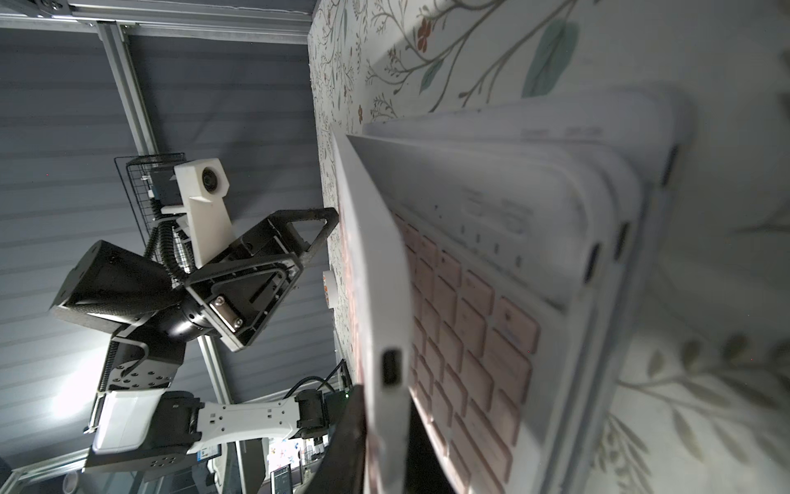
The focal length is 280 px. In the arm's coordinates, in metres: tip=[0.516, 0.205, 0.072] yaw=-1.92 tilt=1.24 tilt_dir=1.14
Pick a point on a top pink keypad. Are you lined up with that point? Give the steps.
Top pink keypad: at (371, 257)
Where the gripper would land if it went straight down: (522, 357)
Gap right in the image ≈ 0.010 m, ignoring height (the point only appears left of the landing spot because of the viewpoint)
Gap up in the image ≈ 0.056 m
Image right, in the arm's axes = (cos(yaw), sin(yaw)) = (cos(-1.92), sin(-1.92)) = (-0.342, -0.940)
Image up, in the arm's axes = (-sin(yaw), cos(yaw)) = (0.940, -0.342)
Move = gap right · image right + gap up · image up = 0.010 · (-0.342, -0.940) + 0.056 · (0.940, -0.342) = (0.049, -0.029) m
New position = tip + move = (0.516, 0.205) + (0.049, -0.029) = (0.565, 0.176) m
Length of the move = √(0.049² + (-0.029)²) = 0.057 m
Lined up (within 0.02 m)? 0.057 ≥ 0.02, so no
